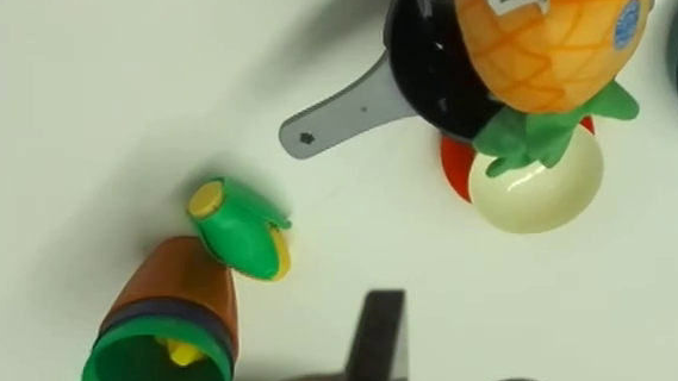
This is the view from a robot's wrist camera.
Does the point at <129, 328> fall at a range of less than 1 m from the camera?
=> Yes.
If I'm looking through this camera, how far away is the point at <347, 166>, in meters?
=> 0.543 m.
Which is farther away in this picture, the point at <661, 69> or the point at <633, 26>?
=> The point at <661, 69>.
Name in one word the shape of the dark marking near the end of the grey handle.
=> Arrow
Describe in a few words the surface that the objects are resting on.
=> A plain white surface
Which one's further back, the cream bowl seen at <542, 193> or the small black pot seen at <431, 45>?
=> The cream bowl.
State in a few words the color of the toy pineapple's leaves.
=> Green
